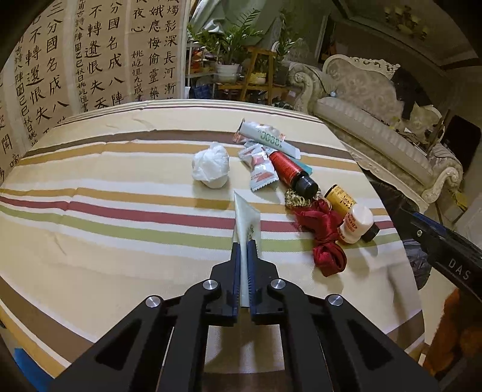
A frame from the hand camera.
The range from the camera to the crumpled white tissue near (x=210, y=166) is 0.165 m.
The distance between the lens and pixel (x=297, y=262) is 0.141 m.
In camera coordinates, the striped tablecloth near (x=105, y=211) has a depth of 0.145 m.
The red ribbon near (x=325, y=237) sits 0.135 m from the camera.
